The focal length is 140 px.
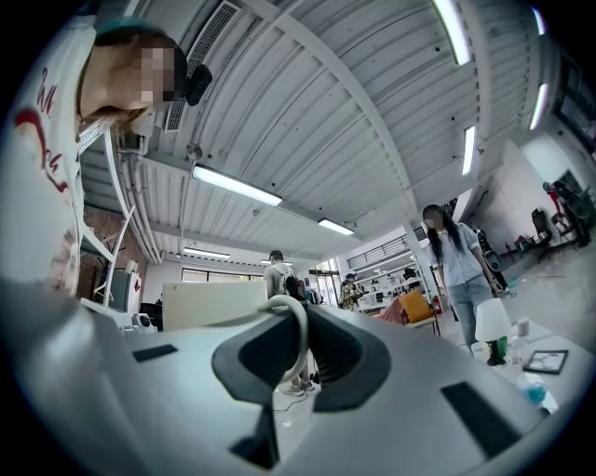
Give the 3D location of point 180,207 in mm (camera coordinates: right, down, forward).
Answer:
(-2414, -573, 2252)

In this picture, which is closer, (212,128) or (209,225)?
(212,128)

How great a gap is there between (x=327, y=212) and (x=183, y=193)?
2.940 m

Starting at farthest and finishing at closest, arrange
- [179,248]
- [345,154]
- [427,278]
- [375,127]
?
1. [179,248]
2. [427,278]
3. [345,154]
4. [375,127]

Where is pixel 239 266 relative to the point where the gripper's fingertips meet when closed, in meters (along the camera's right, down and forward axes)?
(-2.525, 1.180, 5.314)

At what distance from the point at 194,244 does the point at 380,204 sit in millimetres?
5133

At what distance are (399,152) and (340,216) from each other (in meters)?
1.897

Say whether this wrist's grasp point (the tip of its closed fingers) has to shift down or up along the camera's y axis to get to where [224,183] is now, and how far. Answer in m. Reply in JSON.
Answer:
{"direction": "up", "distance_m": 0.729}

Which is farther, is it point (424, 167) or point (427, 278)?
point (427, 278)

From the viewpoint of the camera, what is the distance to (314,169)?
82.92 inches

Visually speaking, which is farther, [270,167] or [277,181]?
[277,181]

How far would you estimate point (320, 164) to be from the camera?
2031mm

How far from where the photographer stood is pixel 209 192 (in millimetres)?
2140

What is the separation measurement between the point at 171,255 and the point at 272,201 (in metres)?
4.602

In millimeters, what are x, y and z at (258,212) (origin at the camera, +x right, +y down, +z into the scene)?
(-898, -503, 2832)

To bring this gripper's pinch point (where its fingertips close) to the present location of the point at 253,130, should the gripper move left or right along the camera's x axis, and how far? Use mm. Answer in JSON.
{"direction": "left", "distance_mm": 579}

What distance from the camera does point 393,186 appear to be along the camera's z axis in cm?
264.5

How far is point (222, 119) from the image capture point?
121.7cm

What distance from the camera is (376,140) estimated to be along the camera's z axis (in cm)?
171.0

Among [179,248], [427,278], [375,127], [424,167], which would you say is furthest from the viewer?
[179,248]

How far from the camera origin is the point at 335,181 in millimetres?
2390

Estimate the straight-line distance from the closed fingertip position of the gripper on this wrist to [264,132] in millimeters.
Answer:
1977

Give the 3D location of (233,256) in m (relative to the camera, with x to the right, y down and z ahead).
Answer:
(-2.445, 0.709, 4.713)

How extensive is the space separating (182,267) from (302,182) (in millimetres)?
5159

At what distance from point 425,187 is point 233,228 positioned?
4.887 meters

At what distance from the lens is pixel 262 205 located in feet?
8.807

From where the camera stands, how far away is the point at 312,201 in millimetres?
2779
